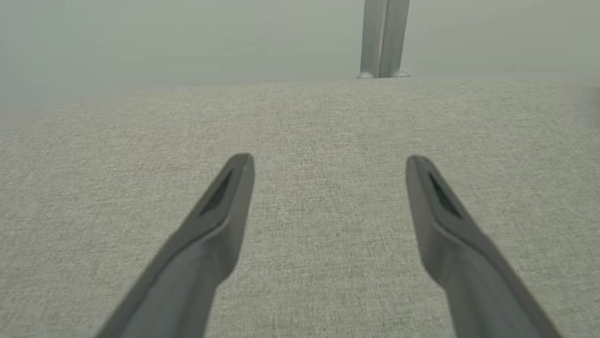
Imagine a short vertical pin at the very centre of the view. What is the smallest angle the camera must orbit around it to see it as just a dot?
Approx. 51°.

